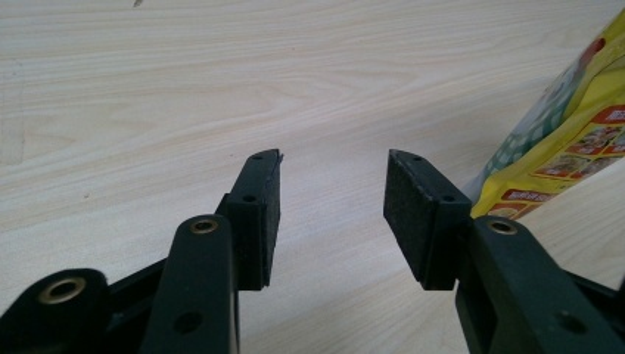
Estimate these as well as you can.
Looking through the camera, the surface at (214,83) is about 21.5 centimeters away.
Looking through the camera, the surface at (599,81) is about 9.4 centimeters away.
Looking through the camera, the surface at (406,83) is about 25.1 centimeters away.
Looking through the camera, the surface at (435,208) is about 7.7 centimeters away.
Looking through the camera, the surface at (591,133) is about 10.4 centimeters away.
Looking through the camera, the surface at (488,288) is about 6.2 centimeters away.
